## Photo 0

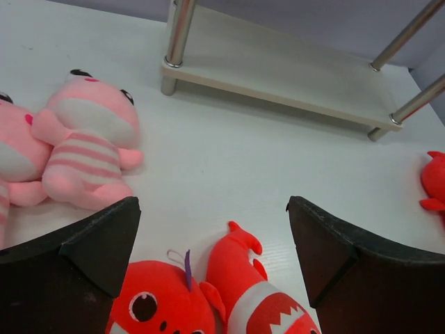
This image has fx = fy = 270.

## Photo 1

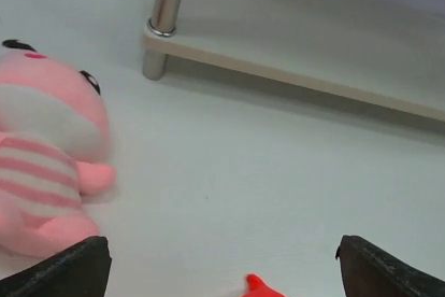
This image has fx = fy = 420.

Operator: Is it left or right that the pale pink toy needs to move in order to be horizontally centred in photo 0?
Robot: right
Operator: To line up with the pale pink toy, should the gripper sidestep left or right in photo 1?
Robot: left
